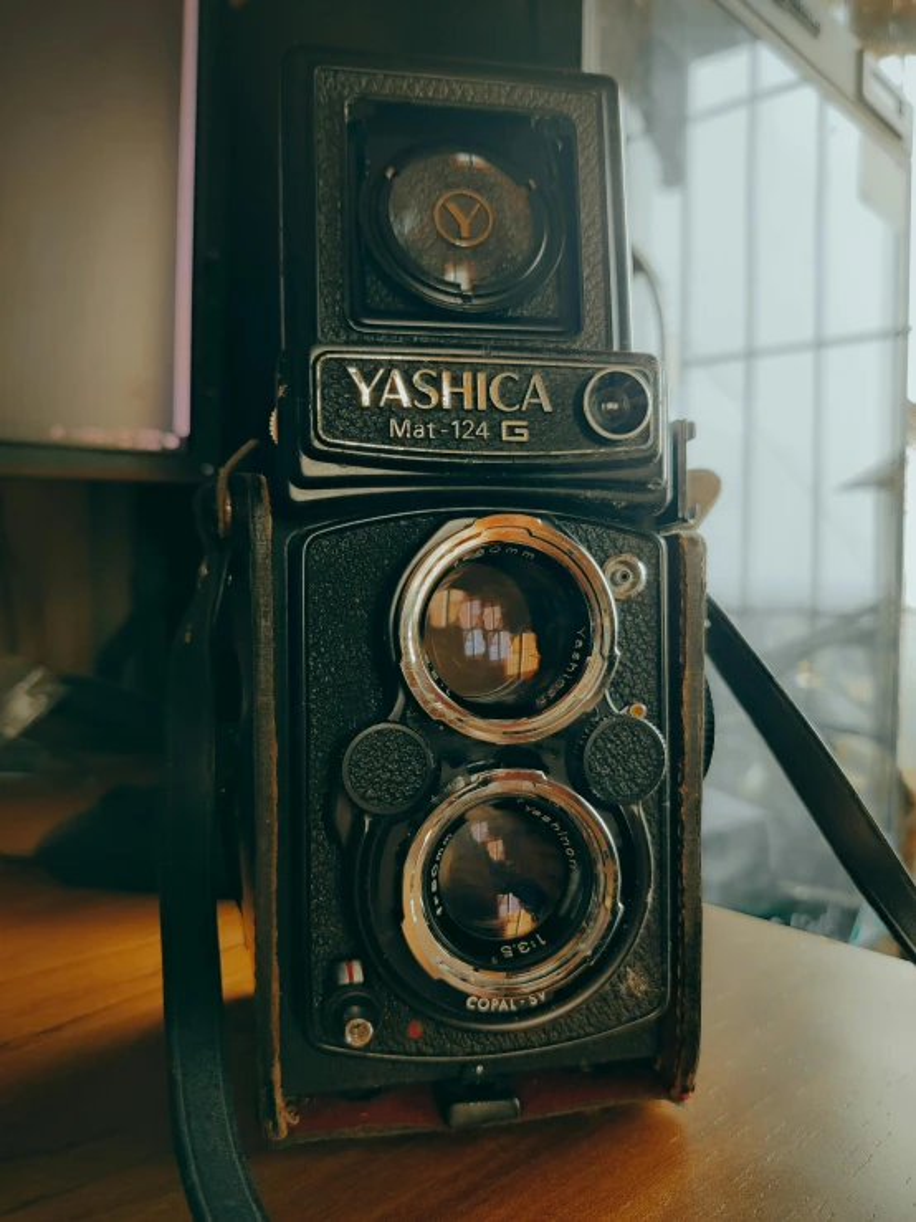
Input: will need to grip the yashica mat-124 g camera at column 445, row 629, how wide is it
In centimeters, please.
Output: approx. 8.8 centimeters
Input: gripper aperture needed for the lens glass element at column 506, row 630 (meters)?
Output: approx. 0.029 meters
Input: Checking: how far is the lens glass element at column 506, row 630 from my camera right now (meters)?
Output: approx. 0.237 meters
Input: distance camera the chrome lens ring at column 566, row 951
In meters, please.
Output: approx. 0.236 meters
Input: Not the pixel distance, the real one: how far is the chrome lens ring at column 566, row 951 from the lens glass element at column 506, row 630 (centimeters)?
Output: approx. 5.6 centimeters
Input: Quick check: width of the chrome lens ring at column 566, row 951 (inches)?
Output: approx. 1.5 inches
